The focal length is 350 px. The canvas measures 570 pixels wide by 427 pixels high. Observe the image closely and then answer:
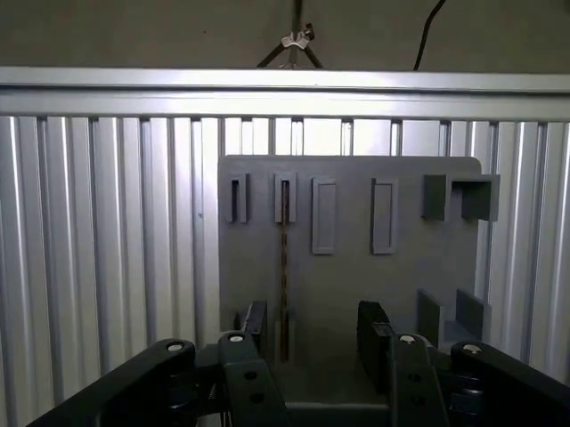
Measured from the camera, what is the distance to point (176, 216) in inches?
11.09

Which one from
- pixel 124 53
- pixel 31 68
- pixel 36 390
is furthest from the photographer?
pixel 124 53

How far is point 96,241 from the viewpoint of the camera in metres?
0.283

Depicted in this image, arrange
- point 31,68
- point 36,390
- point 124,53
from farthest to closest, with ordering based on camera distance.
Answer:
1. point 124,53
2. point 36,390
3. point 31,68

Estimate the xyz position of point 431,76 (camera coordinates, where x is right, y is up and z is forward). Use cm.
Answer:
(11.5, 11.1, 27.5)

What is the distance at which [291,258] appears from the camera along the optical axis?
0.278 meters

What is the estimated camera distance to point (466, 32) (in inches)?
40.20

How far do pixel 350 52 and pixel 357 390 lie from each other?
3.185ft

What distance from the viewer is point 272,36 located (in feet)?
3.252

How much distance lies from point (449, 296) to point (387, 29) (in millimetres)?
970

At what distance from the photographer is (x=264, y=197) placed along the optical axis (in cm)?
27.2

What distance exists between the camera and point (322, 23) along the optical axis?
1.017 meters

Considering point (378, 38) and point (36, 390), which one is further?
point (378, 38)

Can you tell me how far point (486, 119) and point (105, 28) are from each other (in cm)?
107.8

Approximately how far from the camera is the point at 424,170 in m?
0.273

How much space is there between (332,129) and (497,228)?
0.520 feet

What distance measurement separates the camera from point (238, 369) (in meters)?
0.089

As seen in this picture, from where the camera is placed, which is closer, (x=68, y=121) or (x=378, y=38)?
(x=68, y=121)

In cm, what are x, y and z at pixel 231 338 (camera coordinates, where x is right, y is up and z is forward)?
(-1.7, -3.8, 10.9)

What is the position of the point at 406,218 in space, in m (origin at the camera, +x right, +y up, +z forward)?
(0.095, -0.001, 0.277)

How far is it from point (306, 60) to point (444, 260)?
718 mm

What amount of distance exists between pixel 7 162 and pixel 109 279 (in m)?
0.121

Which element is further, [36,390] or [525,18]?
[525,18]
